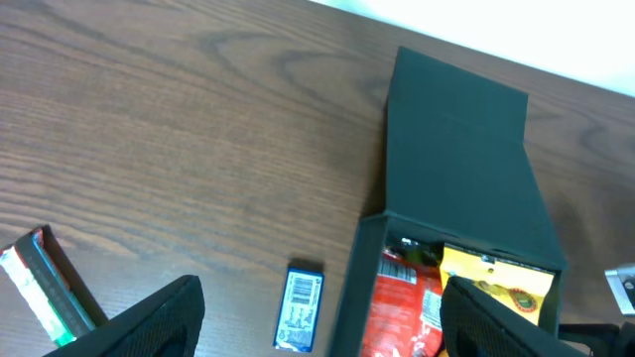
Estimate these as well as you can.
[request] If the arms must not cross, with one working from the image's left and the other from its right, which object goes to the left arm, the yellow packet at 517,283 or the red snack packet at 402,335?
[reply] The red snack packet
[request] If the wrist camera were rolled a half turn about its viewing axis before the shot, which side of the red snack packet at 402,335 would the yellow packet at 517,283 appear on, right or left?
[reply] Left
